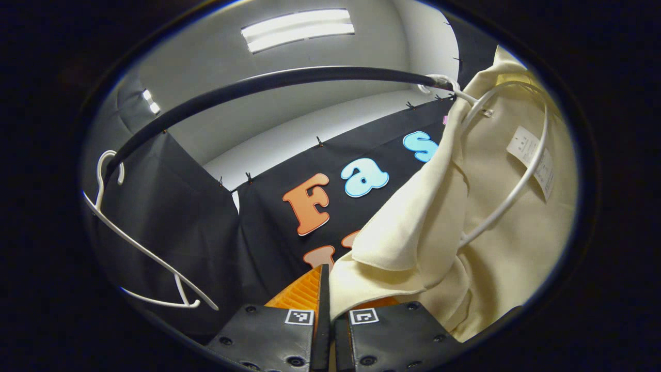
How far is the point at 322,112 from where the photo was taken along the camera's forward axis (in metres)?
1.826

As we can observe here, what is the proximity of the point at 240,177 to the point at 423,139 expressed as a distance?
4.741 feet

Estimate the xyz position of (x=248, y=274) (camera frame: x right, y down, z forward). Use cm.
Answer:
(-41.0, 49.1, 65.2)

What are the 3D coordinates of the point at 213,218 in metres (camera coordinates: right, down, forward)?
(-0.620, 0.179, 0.703)

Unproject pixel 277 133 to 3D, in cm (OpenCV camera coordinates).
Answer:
(-60.7, -71.7, 172.0)

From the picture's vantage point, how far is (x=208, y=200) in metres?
0.740

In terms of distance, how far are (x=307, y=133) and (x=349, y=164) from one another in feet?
3.038

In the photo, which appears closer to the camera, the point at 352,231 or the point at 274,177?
the point at 352,231

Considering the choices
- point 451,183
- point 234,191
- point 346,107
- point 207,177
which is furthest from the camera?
point 346,107

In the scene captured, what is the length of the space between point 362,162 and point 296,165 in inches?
16.84

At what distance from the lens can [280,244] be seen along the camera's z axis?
0.771 metres

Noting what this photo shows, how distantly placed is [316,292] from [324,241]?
66.2cm

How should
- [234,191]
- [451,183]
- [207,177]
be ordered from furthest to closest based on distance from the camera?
[234,191] → [207,177] → [451,183]

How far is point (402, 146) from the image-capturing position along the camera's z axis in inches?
30.55

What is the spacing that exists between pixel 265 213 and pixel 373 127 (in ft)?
2.885

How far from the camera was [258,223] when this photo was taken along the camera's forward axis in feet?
2.851

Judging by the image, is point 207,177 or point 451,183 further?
point 207,177

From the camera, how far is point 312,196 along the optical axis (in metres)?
0.861

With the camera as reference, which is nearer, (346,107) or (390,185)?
(390,185)

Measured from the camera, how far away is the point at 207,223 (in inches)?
25.18

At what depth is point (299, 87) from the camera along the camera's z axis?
154.2 centimetres

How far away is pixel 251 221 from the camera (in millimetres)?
889

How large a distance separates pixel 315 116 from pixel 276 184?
123.8 cm
